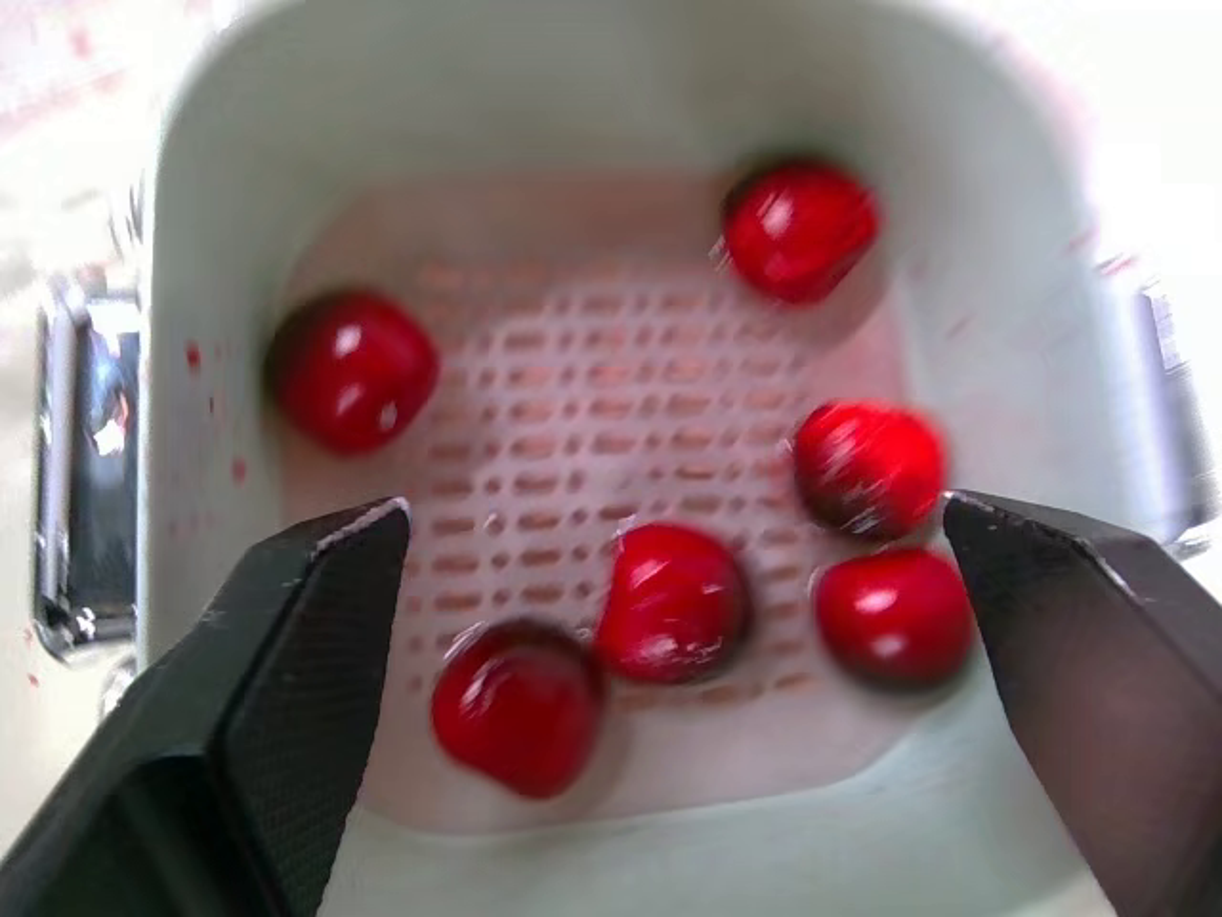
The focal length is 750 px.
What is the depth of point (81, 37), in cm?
16.5
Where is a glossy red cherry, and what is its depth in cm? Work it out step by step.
Location: (354, 367)
Endpoints: (294, 313), (406, 425)
Size in the image = √((406 − 294)² + (425 − 313)²) = 158 px
True size ≈ 2.9 cm
Depth = focal length × true size ÷ size in the image = 750 × 2.9 ÷ 158 = 13.8 cm
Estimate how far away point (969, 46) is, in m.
0.11
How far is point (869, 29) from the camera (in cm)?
11.8
